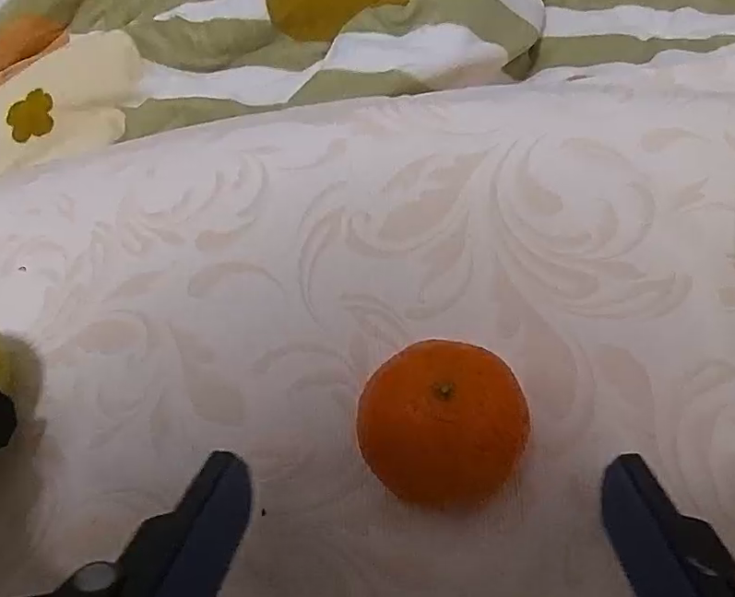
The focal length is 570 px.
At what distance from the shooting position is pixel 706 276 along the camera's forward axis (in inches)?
5.45

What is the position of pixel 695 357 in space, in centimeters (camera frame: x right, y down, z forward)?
(8.4, 1.5, 12.8)

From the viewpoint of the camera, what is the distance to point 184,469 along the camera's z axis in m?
0.14

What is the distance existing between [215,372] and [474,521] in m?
0.08

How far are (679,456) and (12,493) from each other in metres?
0.19

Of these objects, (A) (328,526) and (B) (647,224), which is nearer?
(A) (328,526)

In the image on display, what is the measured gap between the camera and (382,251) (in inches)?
6.38

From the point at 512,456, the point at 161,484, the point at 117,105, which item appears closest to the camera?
the point at 512,456

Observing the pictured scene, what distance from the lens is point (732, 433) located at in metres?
0.12

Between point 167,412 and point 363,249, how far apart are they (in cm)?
7.3

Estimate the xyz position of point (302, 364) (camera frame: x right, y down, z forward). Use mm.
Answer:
(-17, 17, 148)

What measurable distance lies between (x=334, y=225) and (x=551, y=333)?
7.2 cm

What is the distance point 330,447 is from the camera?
0.444 ft

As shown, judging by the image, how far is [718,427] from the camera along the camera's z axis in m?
0.12

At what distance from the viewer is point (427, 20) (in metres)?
0.42

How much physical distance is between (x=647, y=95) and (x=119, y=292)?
0.20 metres

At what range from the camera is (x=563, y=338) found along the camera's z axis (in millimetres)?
138

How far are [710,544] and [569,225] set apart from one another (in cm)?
10.4

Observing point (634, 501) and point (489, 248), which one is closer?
point (634, 501)

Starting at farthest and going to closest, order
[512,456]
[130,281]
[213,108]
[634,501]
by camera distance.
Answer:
[213,108], [130,281], [512,456], [634,501]

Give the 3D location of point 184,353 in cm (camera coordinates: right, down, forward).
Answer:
(-5.3, 1.5, 15.7)

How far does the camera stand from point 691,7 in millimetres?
493

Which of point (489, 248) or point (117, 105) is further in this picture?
point (117, 105)
